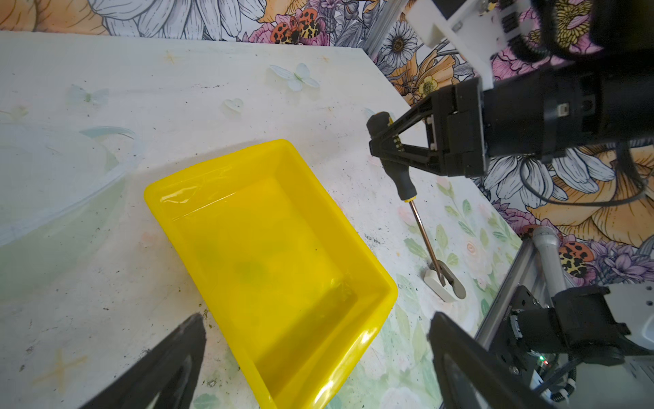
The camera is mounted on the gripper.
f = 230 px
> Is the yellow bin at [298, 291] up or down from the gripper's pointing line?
down
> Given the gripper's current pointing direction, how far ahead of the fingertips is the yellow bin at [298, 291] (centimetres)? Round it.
16
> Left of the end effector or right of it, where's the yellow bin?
left
